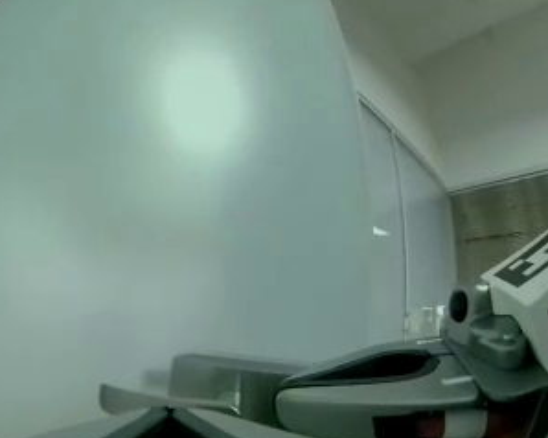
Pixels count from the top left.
### Tell me the distance from the camera to the spot at (223, 144).
A: 52 cm B: 85 cm
B

### Tell me the distance from the camera to the spot at (151, 381).
A: 26 cm B: 12 cm C: 54 cm D: 112 cm
C

### Tell me the distance from the camera to the spot at (149, 120).
A: 42 cm B: 194 cm C: 117 cm D: 70 cm
D

### Tell me the distance from the camera to the spot at (221, 133).
A: 86 cm B: 51 cm
A

